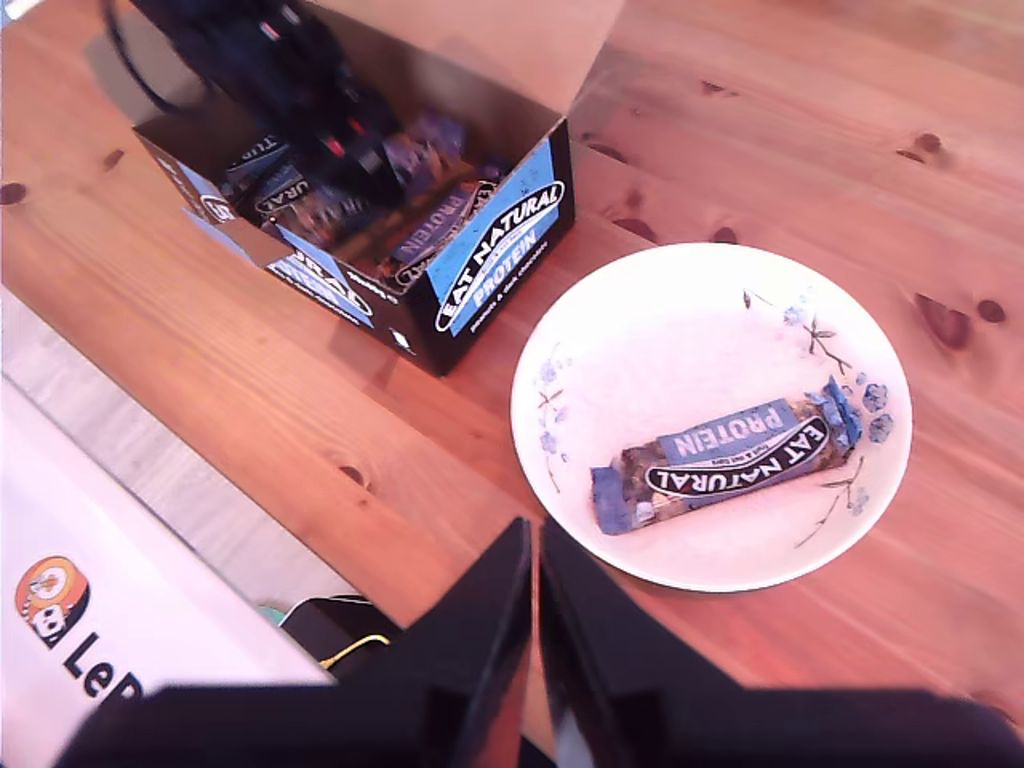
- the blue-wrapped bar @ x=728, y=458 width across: 3.9cm
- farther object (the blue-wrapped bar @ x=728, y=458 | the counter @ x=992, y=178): the counter
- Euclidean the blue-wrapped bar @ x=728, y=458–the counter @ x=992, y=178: 26.6cm
